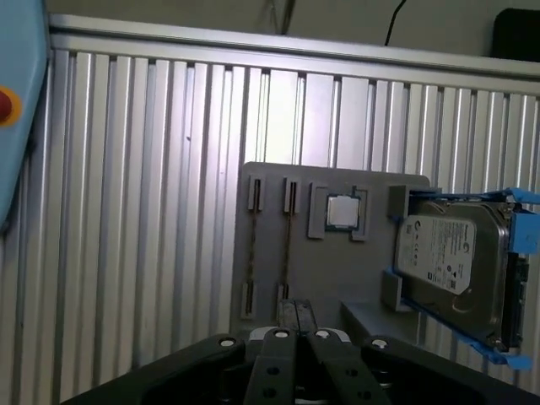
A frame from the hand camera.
### Please identify which of the grey fixture at (333, 270) and pixel (293, 360) is nearest the camera.
Of pixel (293, 360) and the grey fixture at (333, 270), the one nearer the lens is pixel (293, 360).

### How far away does pixel (423, 159) sit from the point where this was shot?
The z-distance from the camera to pixel (423, 159) is 37.1cm.

### Depth of pixel (355, 132) from the viewer?
Relative to the camera, pixel (355, 132) sits at a depth of 36.3cm.

### the depth at pixel (35, 108)?
The camera's distance to pixel (35, 108) comes out to 31.6cm.

### distance camera pixel (295, 125)
The camera is separated from pixel (295, 125) by 35.8cm.

### What's the 3D distance the grey fixture at (333, 270) to pixel (295, 125)?
The grey fixture at (333, 270) and pixel (295, 125) sit about 16.1cm from each other.

### distance pixel (181, 78) and pixel (35, 108)
Taking depth into account, pixel (181, 78) and pixel (35, 108) are 14.2cm apart.

